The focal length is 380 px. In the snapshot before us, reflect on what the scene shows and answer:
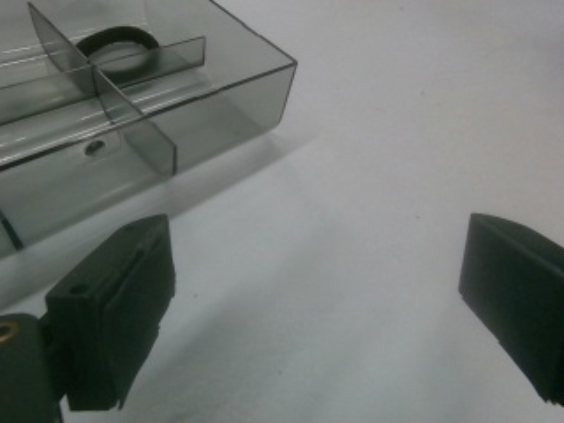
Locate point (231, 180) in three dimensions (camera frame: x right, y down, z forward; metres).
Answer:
(-0.023, -0.014, 0.173)

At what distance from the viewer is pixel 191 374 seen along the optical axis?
0.393 feet

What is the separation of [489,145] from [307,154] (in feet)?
0.402

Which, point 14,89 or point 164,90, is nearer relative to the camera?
point 14,89

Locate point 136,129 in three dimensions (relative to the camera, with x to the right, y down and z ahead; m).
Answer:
(-0.046, -0.026, 0.121)

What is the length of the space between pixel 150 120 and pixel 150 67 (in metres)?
0.077

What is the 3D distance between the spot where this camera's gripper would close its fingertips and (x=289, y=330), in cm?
4.3

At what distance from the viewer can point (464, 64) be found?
11.72 inches

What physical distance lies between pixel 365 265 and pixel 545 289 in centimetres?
9.1

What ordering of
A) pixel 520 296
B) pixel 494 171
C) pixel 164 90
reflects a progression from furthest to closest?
pixel 494 171, pixel 164 90, pixel 520 296

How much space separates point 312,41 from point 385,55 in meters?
0.055

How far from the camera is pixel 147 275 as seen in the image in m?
0.071

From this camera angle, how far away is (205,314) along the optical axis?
13.3cm

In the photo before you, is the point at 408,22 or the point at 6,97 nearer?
the point at 6,97

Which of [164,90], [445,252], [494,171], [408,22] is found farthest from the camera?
[408,22]

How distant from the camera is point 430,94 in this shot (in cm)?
25.8

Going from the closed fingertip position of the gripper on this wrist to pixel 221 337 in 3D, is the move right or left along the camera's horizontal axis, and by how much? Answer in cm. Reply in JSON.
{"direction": "left", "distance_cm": 3.0}

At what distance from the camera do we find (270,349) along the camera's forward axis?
0.130 metres

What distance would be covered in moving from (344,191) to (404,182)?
3.6cm

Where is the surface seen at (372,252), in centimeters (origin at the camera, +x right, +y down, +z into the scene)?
(3.9, 1.8, 16.5)

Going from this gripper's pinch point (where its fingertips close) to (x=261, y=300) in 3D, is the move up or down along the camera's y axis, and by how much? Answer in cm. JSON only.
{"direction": "down", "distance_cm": 2.6}

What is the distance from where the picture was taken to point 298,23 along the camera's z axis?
28.0 cm

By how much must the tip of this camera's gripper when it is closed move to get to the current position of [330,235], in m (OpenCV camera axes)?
(0.011, 0.004, 0.053)

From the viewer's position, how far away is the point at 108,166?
12.6cm

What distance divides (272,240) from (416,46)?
0.228m

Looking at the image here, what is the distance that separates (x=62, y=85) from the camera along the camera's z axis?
163mm

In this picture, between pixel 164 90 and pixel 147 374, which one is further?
pixel 164 90
